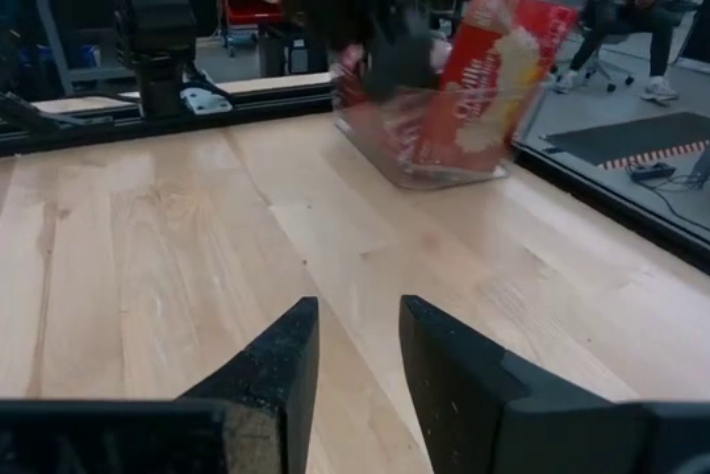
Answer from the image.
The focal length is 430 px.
> What is the full left/right, up/down, forward/back move of the jaws toward the popcorn bag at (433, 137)?
A: left: 9.6 cm, up: 0.5 cm, forward: 31.0 cm B: right: 9.6 cm, up: 0.5 cm, forward: 31.0 cm
B
